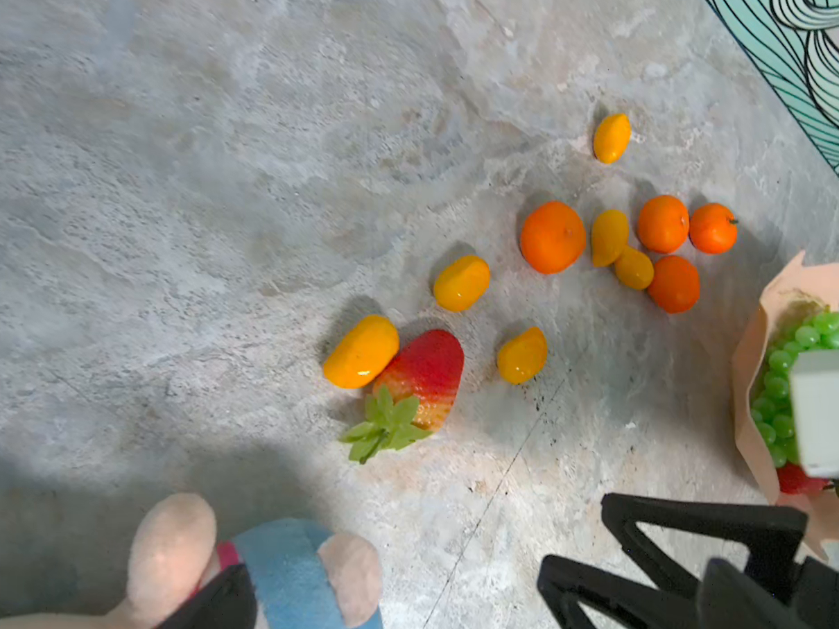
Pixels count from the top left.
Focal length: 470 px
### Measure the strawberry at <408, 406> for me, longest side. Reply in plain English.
About 6.6 centimeters, I think.

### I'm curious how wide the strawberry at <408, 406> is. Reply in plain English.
I'd put it at 3.9 centimeters.

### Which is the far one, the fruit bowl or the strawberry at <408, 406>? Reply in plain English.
The fruit bowl is farther.

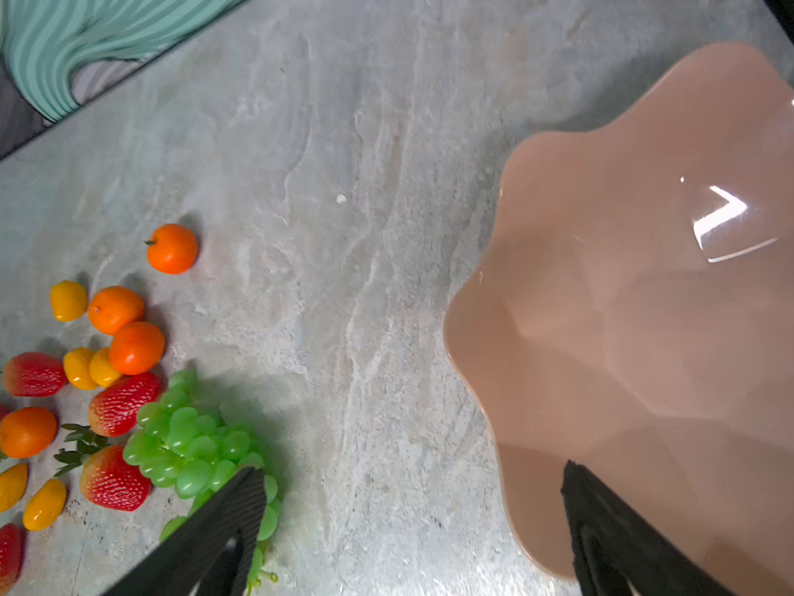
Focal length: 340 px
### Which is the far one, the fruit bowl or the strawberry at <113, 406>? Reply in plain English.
The strawberry is farther.

